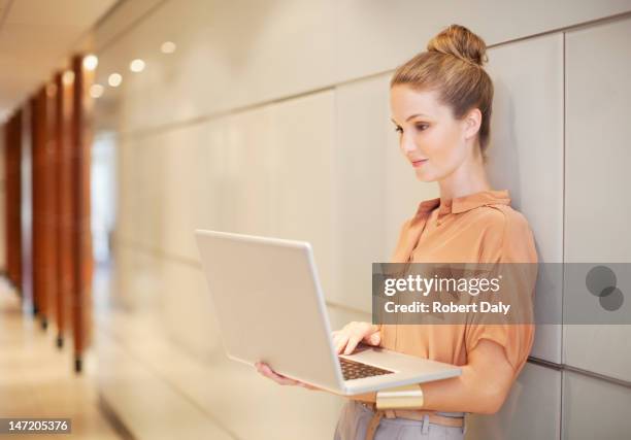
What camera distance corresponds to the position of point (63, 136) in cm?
779

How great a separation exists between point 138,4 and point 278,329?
339cm

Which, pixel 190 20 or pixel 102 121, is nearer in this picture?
pixel 190 20

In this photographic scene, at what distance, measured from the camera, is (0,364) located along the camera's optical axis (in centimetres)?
680

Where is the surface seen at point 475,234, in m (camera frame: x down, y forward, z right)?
(0.03, 1.64, 0.34)

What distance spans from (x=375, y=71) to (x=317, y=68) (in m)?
0.42

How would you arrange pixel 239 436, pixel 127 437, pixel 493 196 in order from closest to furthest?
1. pixel 493 196
2. pixel 239 436
3. pixel 127 437

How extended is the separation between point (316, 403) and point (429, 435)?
102 centimetres

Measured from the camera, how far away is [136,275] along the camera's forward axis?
4992mm

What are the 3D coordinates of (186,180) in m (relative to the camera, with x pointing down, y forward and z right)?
(-0.20, 3.94, -0.67)

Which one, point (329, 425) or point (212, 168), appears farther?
point (212, 168)

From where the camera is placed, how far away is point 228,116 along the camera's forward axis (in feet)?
11.2

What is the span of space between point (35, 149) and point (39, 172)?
0.35 meters

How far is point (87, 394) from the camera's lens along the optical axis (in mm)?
5949

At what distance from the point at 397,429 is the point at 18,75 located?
22.7ft

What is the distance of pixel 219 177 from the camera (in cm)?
352

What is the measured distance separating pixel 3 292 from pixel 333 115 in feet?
35.3

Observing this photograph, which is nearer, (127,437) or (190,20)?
(190,20)

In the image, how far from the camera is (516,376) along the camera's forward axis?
1.62m

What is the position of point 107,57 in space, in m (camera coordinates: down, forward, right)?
(-1.13, 5.30, -1.44)

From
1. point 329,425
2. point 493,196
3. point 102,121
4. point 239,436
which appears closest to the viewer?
point 493,196

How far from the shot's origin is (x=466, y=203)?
172cm

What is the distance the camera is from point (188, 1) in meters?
3.75
